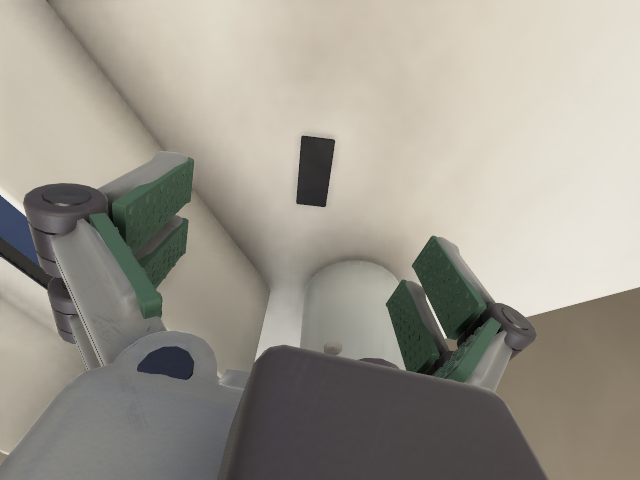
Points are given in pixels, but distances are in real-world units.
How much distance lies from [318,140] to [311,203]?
0.166 feet

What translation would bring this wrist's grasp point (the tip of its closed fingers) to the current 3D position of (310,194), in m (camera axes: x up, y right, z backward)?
(0.039, -0.001, -0.085)

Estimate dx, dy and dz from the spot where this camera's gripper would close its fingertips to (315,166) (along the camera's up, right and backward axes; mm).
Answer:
(58, 3, -72)

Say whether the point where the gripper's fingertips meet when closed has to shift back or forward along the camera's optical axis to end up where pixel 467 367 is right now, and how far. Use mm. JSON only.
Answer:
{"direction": "back", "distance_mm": 67}

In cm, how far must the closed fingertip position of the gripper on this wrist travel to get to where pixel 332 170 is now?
9.7

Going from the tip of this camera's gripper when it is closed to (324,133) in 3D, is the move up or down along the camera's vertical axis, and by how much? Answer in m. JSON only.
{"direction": "up", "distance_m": 0.079}

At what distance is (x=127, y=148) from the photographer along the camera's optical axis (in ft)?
0.56

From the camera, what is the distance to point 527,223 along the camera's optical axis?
23.7 centimetres

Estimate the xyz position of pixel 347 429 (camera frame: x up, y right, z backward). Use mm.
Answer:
(-17, 2, -24)

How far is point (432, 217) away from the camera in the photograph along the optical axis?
0.770 feet

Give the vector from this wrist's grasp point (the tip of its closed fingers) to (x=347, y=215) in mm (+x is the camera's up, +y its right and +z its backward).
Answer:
(23, 31, -99)

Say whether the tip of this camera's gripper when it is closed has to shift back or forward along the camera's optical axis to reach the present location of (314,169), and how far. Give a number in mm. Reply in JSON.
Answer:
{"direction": "forward", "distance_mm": 74}

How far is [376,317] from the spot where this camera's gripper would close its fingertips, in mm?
96

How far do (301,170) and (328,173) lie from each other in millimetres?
21

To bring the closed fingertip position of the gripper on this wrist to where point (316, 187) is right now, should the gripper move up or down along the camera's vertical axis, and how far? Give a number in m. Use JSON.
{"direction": "up", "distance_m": 0.044}

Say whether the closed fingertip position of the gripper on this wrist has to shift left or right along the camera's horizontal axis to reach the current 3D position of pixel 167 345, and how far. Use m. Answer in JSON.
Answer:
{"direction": "left", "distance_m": 0.020}

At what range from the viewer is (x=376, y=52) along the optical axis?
0.17 metres

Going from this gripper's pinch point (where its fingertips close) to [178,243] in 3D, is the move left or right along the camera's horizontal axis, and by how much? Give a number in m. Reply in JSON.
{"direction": "left", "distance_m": 0.057}

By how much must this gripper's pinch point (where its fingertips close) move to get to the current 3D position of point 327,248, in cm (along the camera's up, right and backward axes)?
(-0.6, 1.4, -11.8)

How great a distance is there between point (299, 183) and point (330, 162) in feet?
0.10
